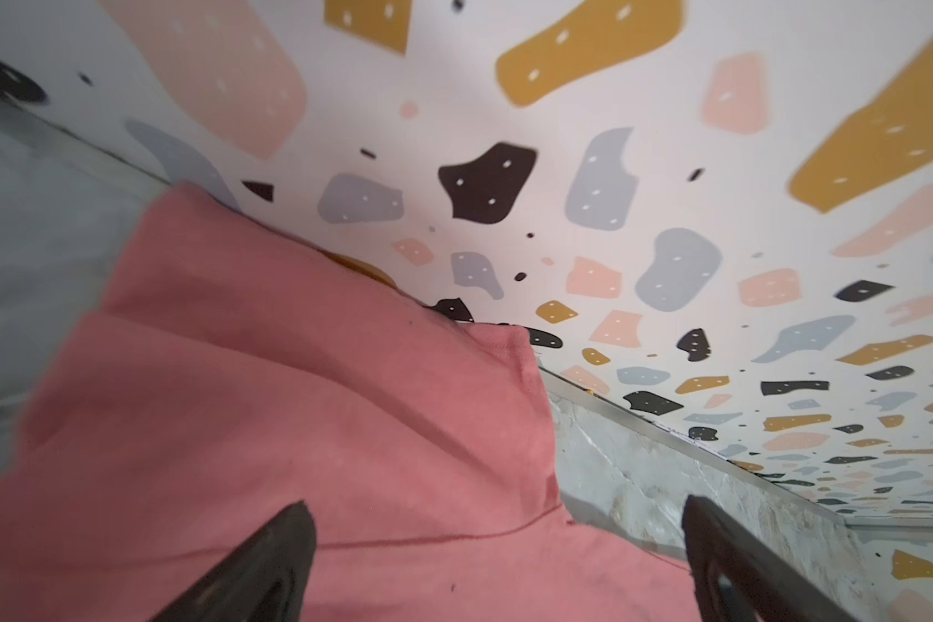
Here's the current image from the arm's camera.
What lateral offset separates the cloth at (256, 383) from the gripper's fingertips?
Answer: Looks like 9 cm left.
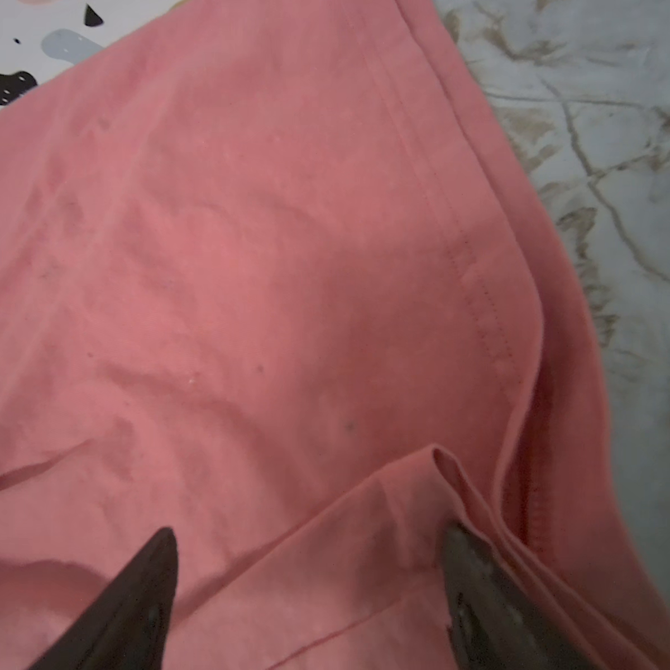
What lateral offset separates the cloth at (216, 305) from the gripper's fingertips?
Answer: Looks like 4 cm left.
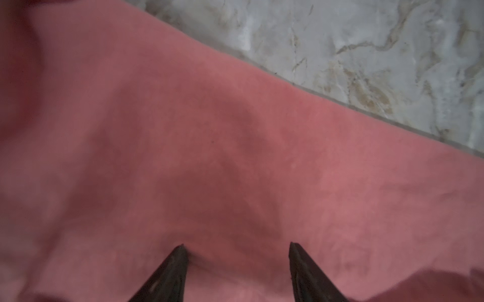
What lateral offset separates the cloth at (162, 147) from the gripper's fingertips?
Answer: Looks like 4 cm left.
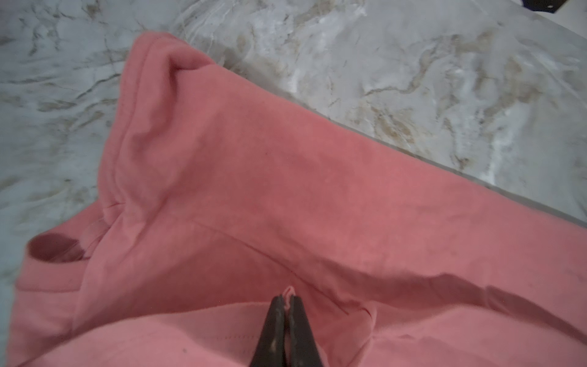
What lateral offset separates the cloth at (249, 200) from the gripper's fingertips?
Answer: Looks like 3 cm left.
